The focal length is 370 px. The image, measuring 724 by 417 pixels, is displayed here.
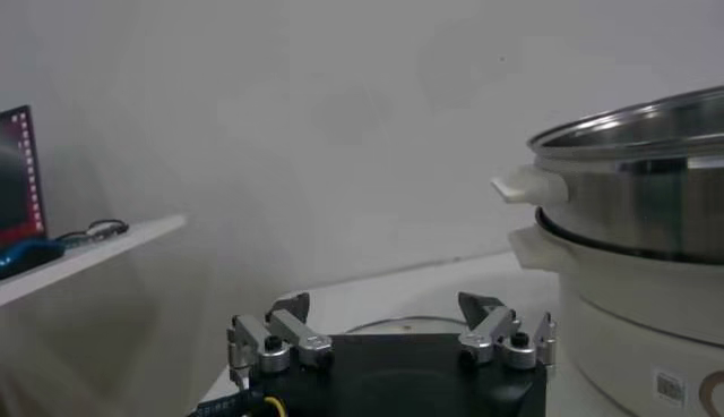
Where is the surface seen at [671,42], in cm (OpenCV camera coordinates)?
(46.5, -25.7, 55.9)

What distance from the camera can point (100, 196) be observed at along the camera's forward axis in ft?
2.514

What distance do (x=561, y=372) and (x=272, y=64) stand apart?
622 millimetres

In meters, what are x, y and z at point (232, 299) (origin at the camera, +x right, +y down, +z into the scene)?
(-0.280, 0.184, 0.778)

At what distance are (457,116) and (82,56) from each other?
712mm

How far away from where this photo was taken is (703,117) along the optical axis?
0.382m

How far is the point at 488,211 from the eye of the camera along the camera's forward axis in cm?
66.0

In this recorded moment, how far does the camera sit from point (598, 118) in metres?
0.404

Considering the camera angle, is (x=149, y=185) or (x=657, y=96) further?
(x=149, y=185)

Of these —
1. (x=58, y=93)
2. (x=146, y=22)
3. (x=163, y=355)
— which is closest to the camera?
(x=146, y=22)

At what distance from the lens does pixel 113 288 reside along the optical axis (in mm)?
818

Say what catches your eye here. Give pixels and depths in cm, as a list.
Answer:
- steamer (645, 228): 23.0 cm

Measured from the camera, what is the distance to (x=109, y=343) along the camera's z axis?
0.858 metres

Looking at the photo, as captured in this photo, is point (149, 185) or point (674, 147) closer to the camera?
point (674, 147)

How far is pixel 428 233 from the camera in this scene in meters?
0.685

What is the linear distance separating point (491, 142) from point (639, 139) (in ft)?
0.820

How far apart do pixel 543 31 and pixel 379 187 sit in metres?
0.363

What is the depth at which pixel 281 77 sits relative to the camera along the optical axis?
0.657 metres
